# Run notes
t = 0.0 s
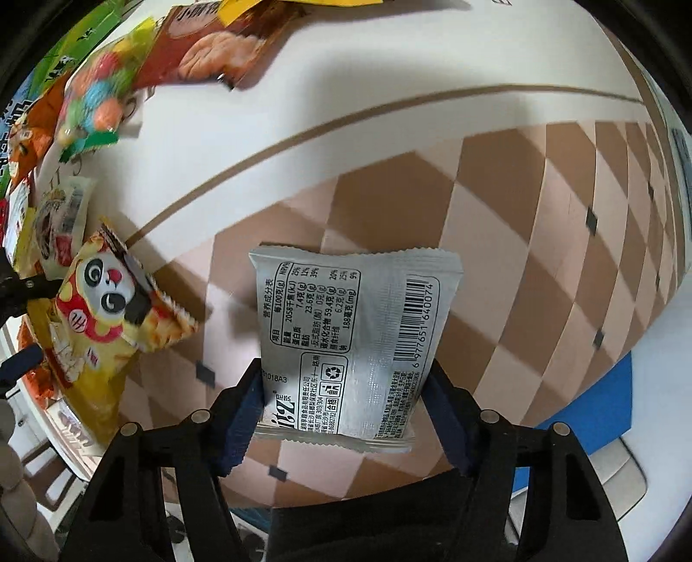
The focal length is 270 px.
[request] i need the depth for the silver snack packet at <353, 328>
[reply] It's 9.1 centimeters away.
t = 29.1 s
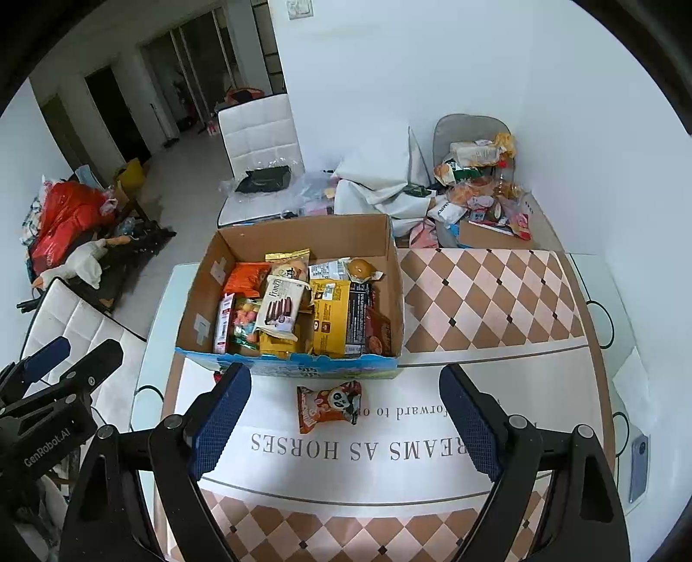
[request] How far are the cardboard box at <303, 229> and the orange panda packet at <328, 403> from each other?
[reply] Around 29.3 centimeters, point to point.
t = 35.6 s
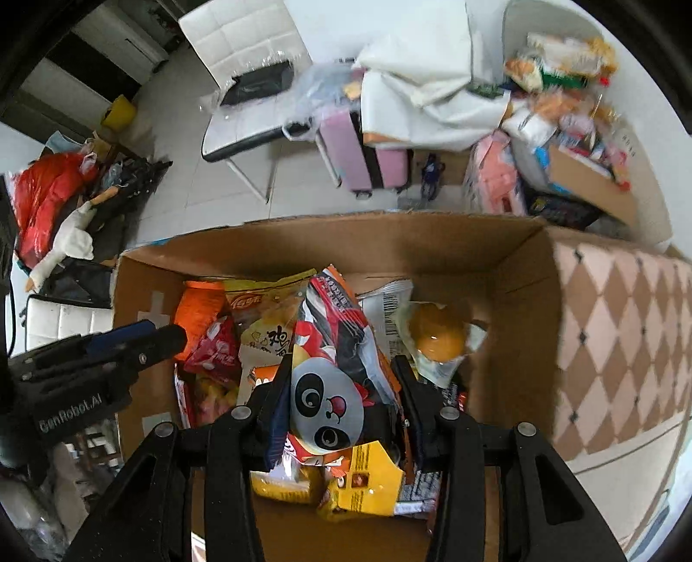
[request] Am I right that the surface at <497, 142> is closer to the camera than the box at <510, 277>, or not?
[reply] No
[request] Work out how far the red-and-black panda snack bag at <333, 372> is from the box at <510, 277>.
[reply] About 14.0 centimeters apart.
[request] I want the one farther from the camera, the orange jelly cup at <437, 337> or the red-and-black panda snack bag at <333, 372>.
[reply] The more distant is the orange jelly cup.
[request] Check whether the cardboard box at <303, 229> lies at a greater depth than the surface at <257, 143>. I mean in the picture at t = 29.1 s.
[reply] No
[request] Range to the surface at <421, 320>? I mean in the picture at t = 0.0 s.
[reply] Close to 9.0 centimeters.
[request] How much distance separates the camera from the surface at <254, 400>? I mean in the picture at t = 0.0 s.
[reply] Its depth is about 9.1 centimeters.
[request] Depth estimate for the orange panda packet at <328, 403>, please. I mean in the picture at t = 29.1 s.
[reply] Roughly 33.8 centimeters.
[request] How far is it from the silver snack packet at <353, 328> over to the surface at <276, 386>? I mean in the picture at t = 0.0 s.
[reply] About 3.9 centimeters, straight-line.
